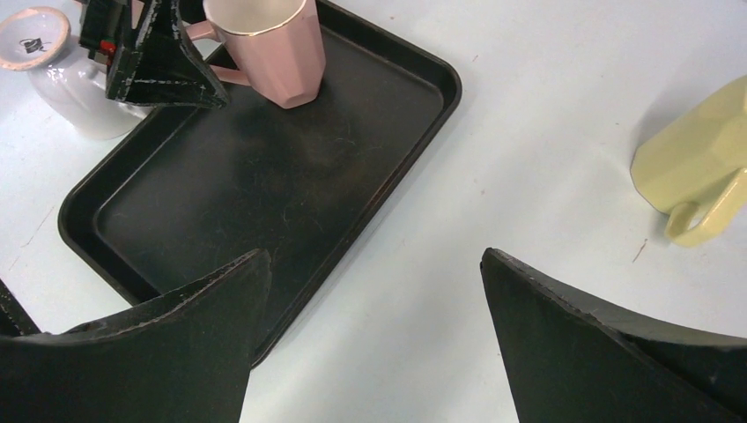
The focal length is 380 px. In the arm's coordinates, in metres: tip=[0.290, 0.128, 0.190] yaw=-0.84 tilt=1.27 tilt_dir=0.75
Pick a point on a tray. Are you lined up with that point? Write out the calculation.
Tray: pixel (240, 178)
Spot straight below the gripper: (387, 313)
Offset right in the image: about -0.140 m
Offset up in the image: about 0.125 m
Image right, in the arm's axes = (cos(yaw), sin(yaw)) = (cos(-0.84), sin(-0.84)) = (0.667, -0.745)
Image up, in the arm's axes = (-sin(yaw), cos(yaw)) = (0.745, 0.667)
Move = offset right * image right + offset up * image up = -0.140 * (0.667, -0.745) + 0.125 * (0.745, 0.667) = (0.000, 0.188) m
Target = tip + move = (0.290, 0.128) + (0.000, 0.188) = (0.290, 0.316) m
Distance to move = sqrt(0.000^2 + 0.188^2) = 0.188 m
Lined up (within 0.02 m)? 0.188 >= 0.02, so no
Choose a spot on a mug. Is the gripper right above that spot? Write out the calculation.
Mug: pixel (688, 169)
Spot straight below the gripper: (387, 313)
Offset right in the image: about 0.229 m
Offset up in the image: about 0.097 m
Image right, in the arm's axes = (cos(yaw), sin(yaw)) = (cos(-0.84), sin(-0.84)) = (0.667, -0.745)
Image up, in the arm's axes = (-sin(yaw), cos(yaw)) = (0.745, 0.667)
Move = offset right * image right + offset up * image up = 0.229 * (0.667, -0.745) + 0.097 * (0.745, 0.667) = (0.225, -0.106) m
Target = tip + move = (0.290, 0.128) + (0.225, -0.106) = (0.515, 0.022) m
Distance to move = sqrt(0.225^2 + (-0.106)^2) = 0.249 m
Lined up (within 0.02 m)? 0.249 >= 0.02, so no
